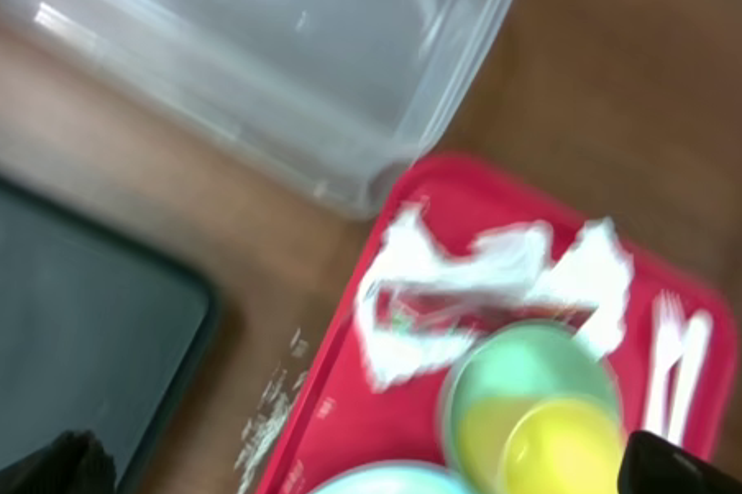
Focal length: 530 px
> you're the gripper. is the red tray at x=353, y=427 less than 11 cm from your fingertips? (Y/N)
N
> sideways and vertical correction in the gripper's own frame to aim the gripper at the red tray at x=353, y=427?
The gripper should go 1 cm left and 17 cm down.
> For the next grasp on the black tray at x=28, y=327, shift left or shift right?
Going by the photo, left.
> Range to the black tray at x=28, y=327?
The black tray at x=28, y=327 sits about 30 cm away.
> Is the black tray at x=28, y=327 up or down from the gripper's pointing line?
Shift down.
